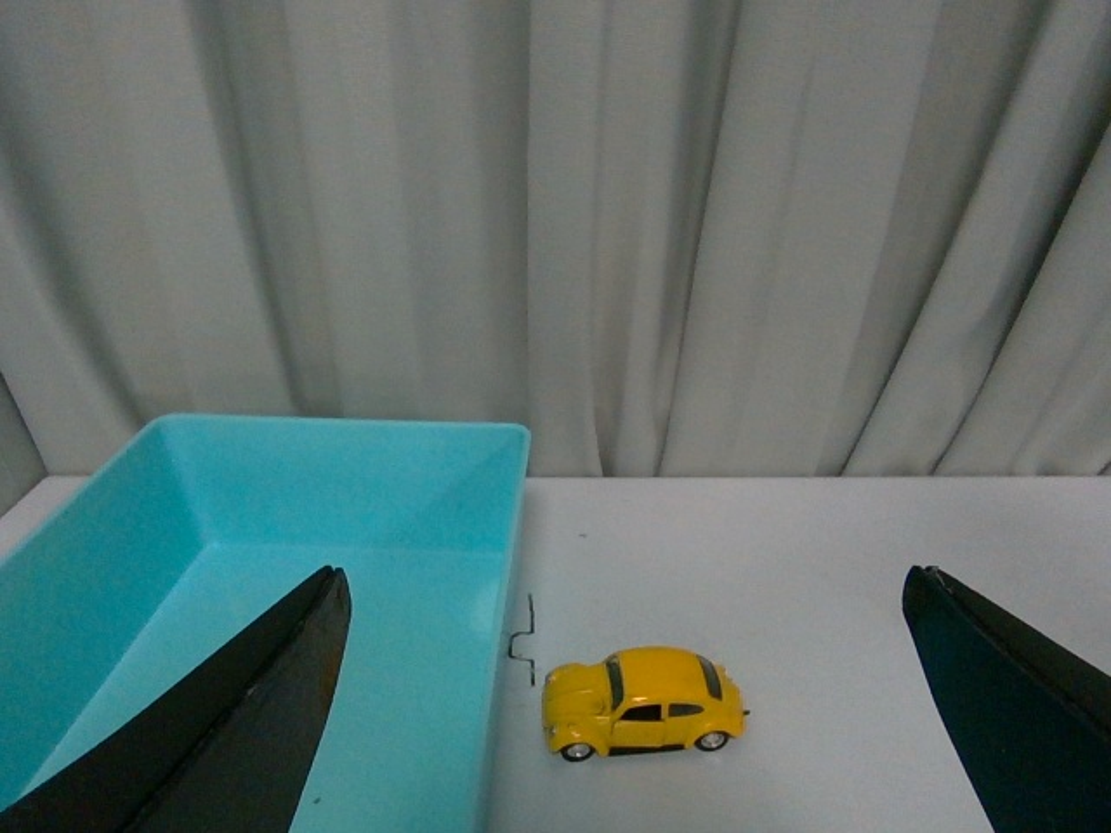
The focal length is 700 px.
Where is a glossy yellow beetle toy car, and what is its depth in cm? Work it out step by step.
Location: (646, 698)
Opposite edges: (544, 709), (740, 694)
Size in pixels = sqrt((740 - 544)**2 + (709 - 694)**2) = 197 px
Actual size ~ 10.3 cm
Distance from the camera = focal length * actual size / size in pixels = 700 * 10.3 / 197 = 36.6 cm
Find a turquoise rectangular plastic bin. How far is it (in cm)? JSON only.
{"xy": [217, 511], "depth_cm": 47.6}
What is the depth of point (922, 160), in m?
0.434
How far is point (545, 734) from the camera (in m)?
0.367
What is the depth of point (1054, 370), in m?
0.501
